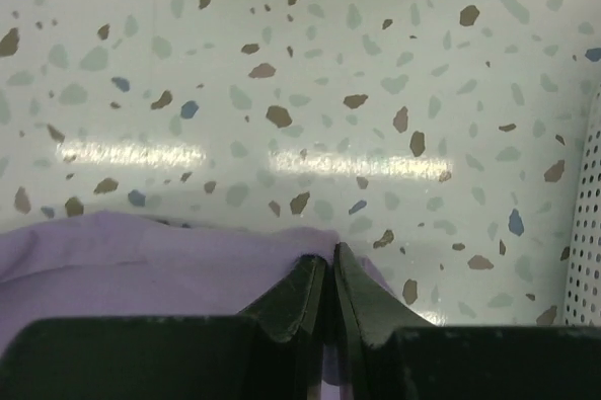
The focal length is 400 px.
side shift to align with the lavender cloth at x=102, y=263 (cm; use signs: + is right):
-17
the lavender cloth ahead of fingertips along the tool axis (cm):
8
